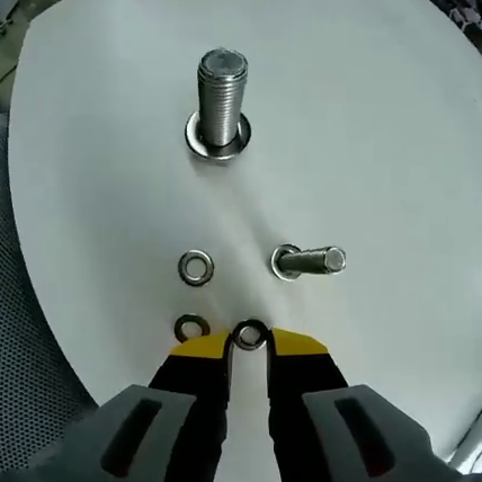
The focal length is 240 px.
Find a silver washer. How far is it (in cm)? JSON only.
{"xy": [195, 255], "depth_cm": 12.7}
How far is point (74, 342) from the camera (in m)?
0.111
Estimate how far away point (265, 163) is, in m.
0.139
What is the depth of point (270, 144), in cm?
14.2
